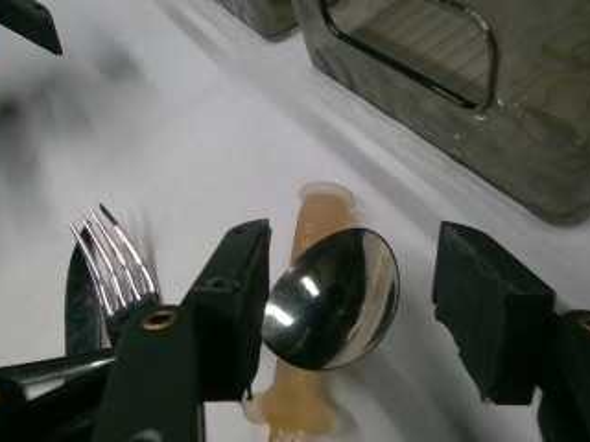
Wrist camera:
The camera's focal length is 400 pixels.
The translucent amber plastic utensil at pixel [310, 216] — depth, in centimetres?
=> That's 13.7 centimetres.
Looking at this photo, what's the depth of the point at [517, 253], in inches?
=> Roughly 4.9 inches.
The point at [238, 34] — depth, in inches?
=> 9.9 inches.
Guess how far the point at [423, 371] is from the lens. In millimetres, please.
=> Somewhere near 115 millimetres.
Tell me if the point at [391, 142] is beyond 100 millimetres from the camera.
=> yes
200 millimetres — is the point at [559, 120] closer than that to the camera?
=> yes
